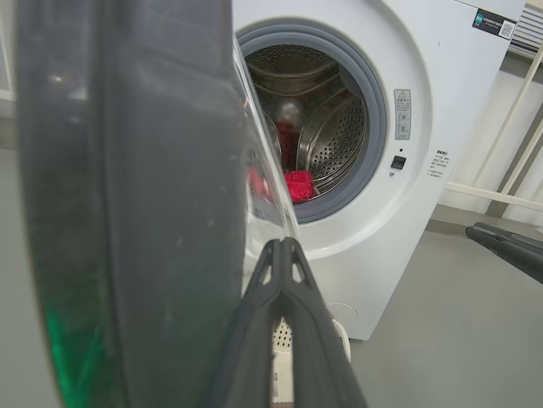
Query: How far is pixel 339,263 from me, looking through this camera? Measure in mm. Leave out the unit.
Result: 544
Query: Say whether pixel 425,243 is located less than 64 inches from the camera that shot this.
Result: yes
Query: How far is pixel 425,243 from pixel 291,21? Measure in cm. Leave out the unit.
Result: 105.9
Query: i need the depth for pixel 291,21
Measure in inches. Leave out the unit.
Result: 14.4
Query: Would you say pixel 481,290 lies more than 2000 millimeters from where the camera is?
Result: no
